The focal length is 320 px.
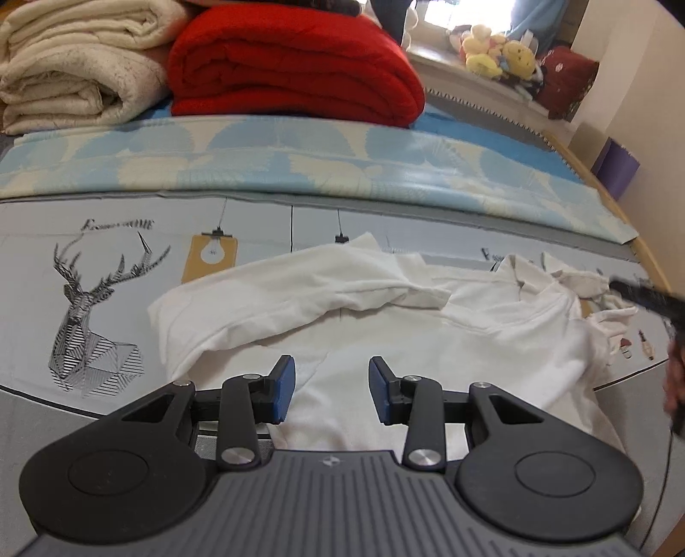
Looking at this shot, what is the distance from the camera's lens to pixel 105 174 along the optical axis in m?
0.412

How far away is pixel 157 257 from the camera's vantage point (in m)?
0.349

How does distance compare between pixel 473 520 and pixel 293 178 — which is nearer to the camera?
pixel 473 520

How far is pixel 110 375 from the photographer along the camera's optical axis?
0.250m

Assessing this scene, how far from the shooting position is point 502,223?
553 mm

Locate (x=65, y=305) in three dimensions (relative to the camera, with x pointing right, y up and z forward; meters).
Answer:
(-0.317, -0.021, 0.277)

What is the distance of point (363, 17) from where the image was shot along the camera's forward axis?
1.824 feet

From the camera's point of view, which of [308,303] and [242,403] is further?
[308,303]

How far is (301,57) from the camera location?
19.83 inches

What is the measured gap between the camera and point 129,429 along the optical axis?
61 millimetres

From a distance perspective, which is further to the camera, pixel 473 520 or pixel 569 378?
pixel 569 378

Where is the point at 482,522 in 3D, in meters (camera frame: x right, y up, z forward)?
(0.026, -0.041, 0.040)

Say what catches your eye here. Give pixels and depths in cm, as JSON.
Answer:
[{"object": "white shirt", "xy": [428, 343], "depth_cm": 35.0}, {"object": "printed bedsheet", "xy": [107, 266], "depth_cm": 32.4}]

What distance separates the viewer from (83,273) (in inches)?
12.13

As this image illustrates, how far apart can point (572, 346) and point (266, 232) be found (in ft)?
1.527

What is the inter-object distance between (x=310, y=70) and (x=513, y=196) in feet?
1.686

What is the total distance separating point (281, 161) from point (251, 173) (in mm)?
66

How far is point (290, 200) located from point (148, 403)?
16.49 inches
